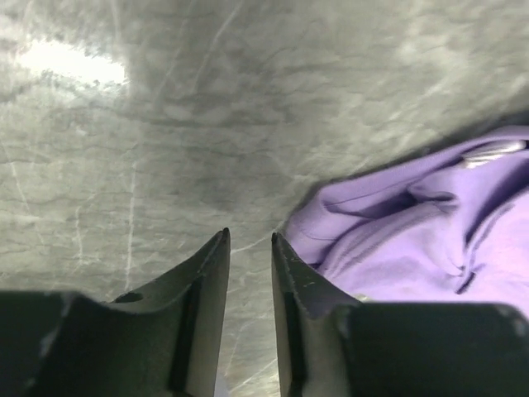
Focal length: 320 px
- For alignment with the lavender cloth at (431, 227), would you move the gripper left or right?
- right
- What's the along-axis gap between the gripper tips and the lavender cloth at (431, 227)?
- 0.019 metres
